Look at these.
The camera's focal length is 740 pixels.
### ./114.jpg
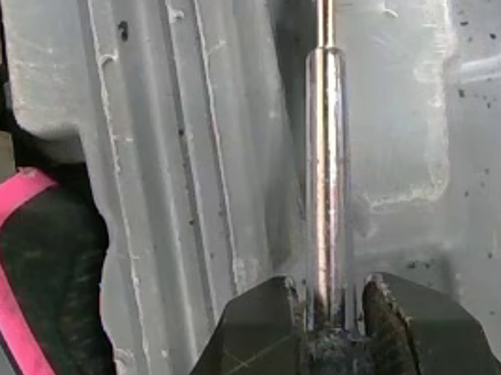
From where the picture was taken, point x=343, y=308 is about 10.5 centimeters away.
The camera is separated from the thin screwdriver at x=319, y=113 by 10.5 centimeters.
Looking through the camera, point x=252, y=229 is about 11.0 centimeters away.
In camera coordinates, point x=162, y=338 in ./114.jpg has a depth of 10.8 centimeters.
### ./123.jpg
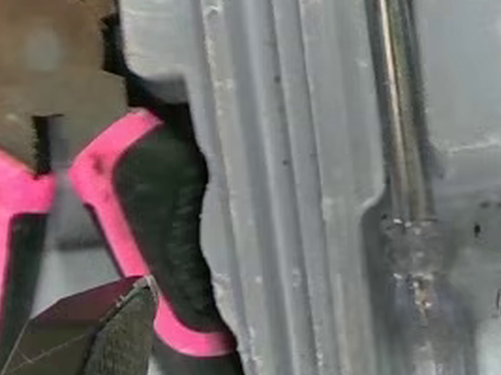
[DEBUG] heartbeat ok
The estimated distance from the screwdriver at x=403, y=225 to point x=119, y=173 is 4.8 centimeters.
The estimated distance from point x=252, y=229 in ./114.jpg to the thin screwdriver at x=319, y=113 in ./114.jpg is 2.0 centimeters.
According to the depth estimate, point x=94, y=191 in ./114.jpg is 11.2 centimeters from the camera.
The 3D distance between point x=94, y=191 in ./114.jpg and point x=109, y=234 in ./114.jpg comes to 0.7 centimeters.
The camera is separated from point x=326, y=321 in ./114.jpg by 10.3 centimeters.
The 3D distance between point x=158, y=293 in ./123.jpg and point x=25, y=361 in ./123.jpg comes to 4.8 centimeters.
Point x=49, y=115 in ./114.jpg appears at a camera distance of 11.2 centimeters.
